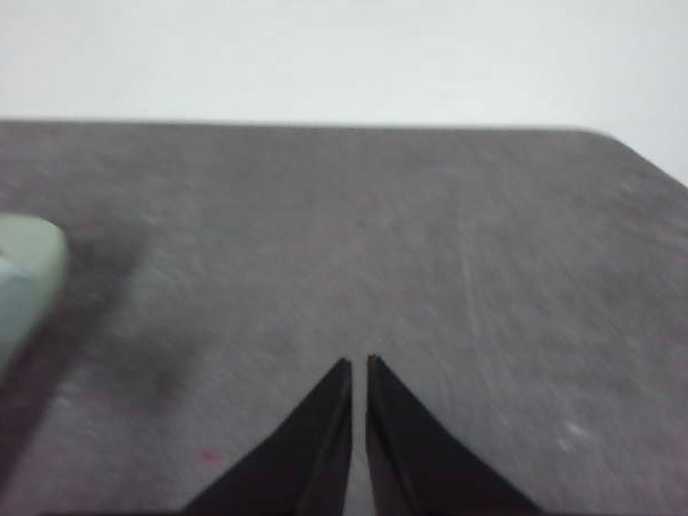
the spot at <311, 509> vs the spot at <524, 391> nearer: the spot at <311, 509>
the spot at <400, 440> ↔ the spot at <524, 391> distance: 24.3 cm
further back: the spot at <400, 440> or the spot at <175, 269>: the spot at <175, 269>
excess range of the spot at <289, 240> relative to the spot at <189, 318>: 9.0 cm
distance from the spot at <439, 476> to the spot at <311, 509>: 1.9 cm
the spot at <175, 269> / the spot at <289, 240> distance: 9.5 cm
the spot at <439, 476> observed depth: 7.3 cm
